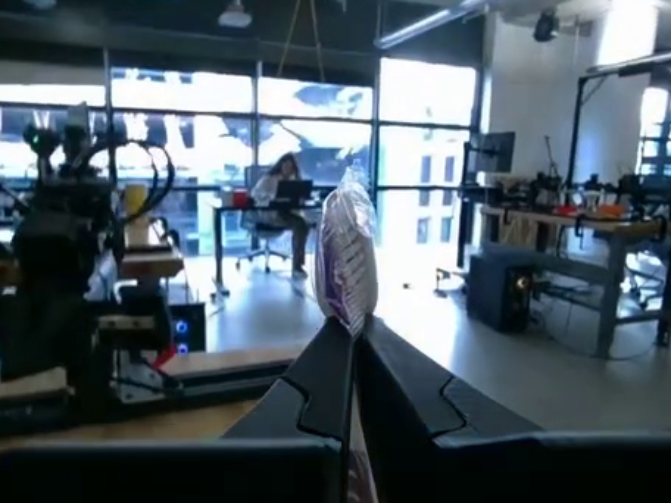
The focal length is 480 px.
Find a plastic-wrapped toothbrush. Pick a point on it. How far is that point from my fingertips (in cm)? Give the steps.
Where the fingertips would meet: at (361, 341), depth ≈ 10.9 cm
Plastic-wrapped toothbrush: at (345, 262), depth ≈ 10.7 cm
Forward = object depth - fingertip depth = 10.7 - 10.9 = -0.2 cm
Right of the fingertips ≈ -0.4 cm
Down from the fingertips ≈ -1.8 cm
Straight-line distance = sqrt(forward^2 + right^2 + down^2) = sqrt((-0.2)^2 + (-0.4)^2 + (-1.8)^2) = 1.9 cm
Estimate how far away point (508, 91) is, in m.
5.018
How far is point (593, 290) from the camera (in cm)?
317.7
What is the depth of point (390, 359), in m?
0.082
